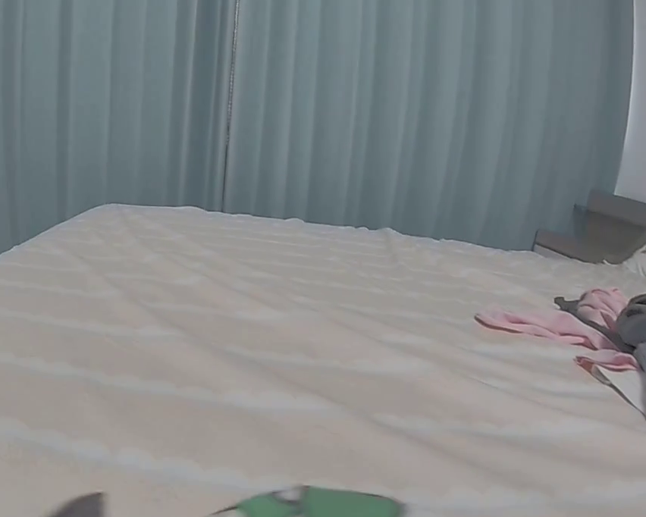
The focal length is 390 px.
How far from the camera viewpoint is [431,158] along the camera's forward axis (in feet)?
4.515

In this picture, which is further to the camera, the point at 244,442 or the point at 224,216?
the point at 224,216

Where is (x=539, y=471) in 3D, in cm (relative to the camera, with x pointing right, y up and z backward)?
(16.2, -14.1, -25.1)

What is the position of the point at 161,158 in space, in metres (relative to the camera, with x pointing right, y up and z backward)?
(-0.483, 0.319, -1.130)

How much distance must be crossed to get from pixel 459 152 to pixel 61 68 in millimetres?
1338

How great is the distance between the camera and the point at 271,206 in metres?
1.266

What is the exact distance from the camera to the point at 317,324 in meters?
0.414

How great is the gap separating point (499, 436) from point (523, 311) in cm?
36.1

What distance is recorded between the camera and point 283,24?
3.703 ft

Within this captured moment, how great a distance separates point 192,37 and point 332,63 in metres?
0.435

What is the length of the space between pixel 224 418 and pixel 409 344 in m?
0.231

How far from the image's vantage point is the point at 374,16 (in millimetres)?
1200

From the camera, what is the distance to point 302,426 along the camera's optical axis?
0.253m

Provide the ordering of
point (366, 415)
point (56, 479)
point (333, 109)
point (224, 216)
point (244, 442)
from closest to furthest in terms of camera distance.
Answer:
1. point (56, 479)
2. point (244, 442)
3. point (366, 415)
4. point (224, 216)
5. point (333, 109)

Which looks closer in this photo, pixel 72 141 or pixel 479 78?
pixel 72 141

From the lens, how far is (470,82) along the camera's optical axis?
1.346 m

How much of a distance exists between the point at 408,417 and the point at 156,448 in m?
0.183

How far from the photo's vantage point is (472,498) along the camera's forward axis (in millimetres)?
216

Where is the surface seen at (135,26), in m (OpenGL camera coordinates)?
(-0.515, 0.721, -1.007)

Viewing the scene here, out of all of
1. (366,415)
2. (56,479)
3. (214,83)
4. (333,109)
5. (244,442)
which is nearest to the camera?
(56,479)

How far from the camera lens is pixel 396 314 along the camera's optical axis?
1.622 feet

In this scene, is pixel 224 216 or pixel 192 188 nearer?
pixel 224 216

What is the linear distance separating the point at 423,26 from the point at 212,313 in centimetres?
127.7
